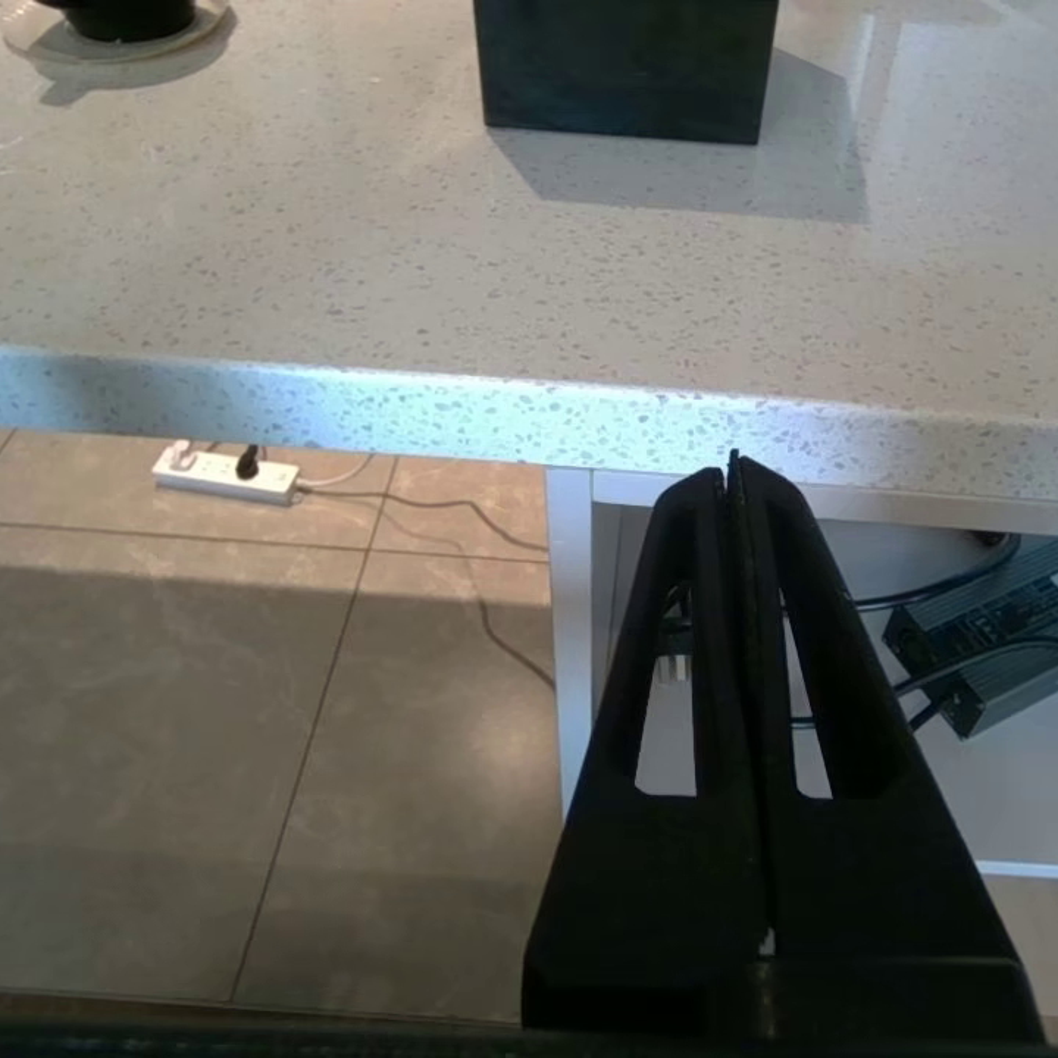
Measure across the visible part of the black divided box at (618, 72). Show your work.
Actual size: about 12.0 cm
Opposite edges: (481, 72), (767, 72)
Apparent size = 767 - 481 = 286 px
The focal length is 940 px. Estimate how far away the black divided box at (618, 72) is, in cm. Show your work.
Distance = focal length * actual size / apparent size = 940 * 12.0 / 286 = 39.4 cm
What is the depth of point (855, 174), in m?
0.384
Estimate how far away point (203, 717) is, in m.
1.196
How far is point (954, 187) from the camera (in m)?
0.380
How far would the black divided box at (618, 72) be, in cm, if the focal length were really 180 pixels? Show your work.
Distance = focal length * actual size / apparent size = 180 * 12.0 / 286 = 7.6 cm
